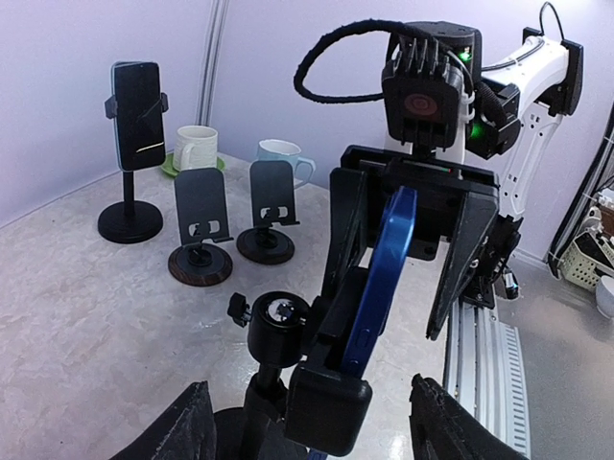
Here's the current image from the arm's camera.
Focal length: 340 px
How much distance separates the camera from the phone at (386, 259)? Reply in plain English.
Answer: 0.087 m, roughly.
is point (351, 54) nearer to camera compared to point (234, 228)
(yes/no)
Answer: No
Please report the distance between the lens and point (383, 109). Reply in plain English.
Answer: Looks like 0.740 m.
